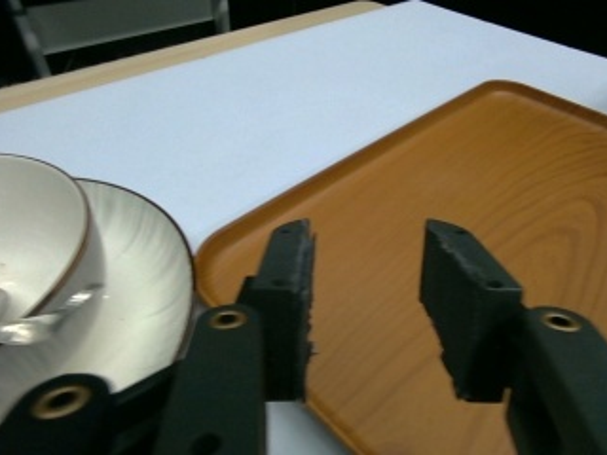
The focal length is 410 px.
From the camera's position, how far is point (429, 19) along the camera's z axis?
22.29 inches

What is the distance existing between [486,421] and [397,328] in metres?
0.056

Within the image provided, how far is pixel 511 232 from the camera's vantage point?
257 mm

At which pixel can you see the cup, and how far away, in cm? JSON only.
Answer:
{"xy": [6, 228], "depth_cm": 19.0}

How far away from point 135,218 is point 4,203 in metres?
0.057

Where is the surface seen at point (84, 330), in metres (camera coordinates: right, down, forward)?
(-0.078, 0.037, 0.153)

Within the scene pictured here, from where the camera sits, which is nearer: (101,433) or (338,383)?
(101,433)

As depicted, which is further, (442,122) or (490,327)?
(442,122)

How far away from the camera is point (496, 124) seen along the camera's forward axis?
0.361 m

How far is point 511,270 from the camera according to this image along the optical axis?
0.233 meters

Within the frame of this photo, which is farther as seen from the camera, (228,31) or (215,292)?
(228,31)

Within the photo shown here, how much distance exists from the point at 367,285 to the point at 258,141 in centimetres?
16.7

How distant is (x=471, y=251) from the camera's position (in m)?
0.086

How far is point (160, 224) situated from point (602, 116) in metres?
0.391

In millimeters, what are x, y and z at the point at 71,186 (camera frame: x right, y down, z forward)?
(-90, -16, 166)

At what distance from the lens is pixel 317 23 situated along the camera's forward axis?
0.595 meters

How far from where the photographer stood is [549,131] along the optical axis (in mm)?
354

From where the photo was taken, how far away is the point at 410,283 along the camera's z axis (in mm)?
226
